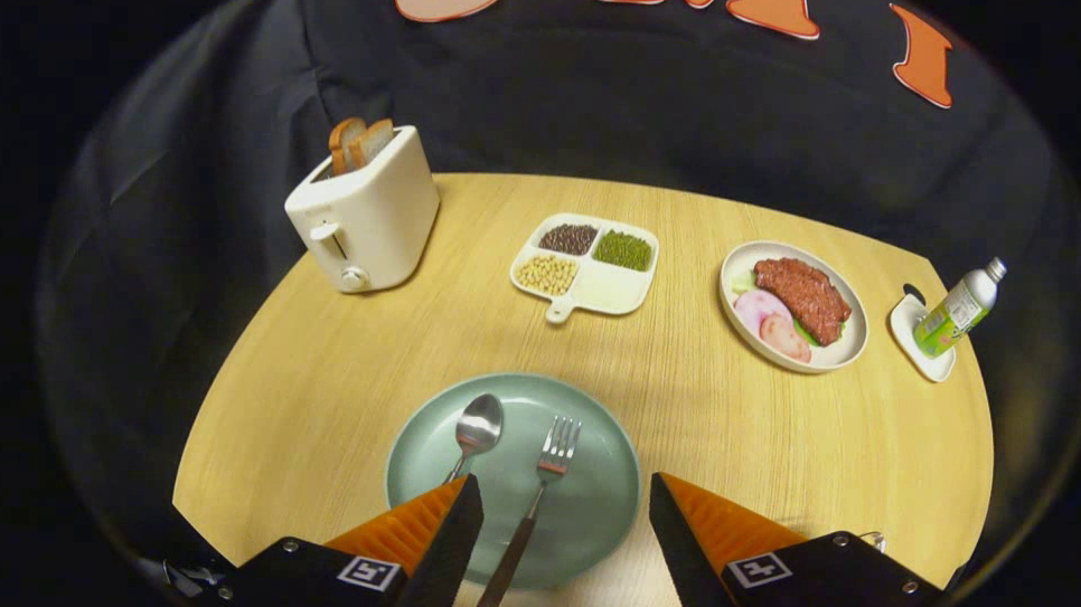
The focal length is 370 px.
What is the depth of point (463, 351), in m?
0.37
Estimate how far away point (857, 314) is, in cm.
34.7
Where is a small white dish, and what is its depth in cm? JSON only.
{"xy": [833, 356], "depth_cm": 33.1}
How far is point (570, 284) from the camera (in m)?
0.41
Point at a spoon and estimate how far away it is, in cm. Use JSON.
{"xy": [480, 423], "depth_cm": 29.3}
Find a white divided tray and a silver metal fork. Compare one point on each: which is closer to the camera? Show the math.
White divided tray: at (609, 288), depth ≈ 40.4 cm
Silver metal fork: at (560, 445), depth ≈ 29.2 cm
Compare the depths: 29.2 < 40.4
Closer: silver metal fork
